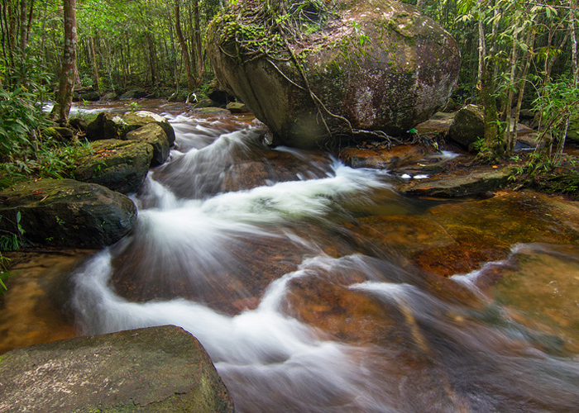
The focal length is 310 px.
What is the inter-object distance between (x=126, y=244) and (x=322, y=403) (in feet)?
9.88

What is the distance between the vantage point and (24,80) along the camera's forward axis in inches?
162

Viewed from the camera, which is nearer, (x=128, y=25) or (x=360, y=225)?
(x=360, y=225)

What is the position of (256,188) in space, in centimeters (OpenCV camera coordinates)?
(-62, -33, 575)

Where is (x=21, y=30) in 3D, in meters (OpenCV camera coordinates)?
(-4.26, -2.80, 4.95)

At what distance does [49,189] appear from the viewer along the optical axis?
147 inches

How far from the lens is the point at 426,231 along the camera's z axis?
150 inches

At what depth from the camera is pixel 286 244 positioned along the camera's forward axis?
3.88 meters

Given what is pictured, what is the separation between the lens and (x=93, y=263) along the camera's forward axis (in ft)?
11.4

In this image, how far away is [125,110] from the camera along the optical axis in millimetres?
12406

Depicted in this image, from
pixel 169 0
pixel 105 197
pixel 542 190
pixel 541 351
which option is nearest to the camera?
pixel 541 351

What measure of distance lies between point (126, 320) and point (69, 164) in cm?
311

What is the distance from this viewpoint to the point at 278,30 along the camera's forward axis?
5.91 meters

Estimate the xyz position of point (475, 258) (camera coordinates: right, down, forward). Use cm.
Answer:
(194, 55, 325)

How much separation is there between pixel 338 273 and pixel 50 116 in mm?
5880

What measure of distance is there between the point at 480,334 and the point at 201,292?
2.50 m

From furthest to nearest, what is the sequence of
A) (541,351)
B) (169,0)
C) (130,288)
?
1. (169,0)
2. (130,288)
3. (541,351)

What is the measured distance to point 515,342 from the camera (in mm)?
2422

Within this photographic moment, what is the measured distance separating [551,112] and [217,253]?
5043 mm

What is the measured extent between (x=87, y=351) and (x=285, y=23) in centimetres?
615

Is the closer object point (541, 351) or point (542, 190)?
point (541, 351)

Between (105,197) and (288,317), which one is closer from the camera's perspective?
(288,317)

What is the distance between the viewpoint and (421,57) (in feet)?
19.9
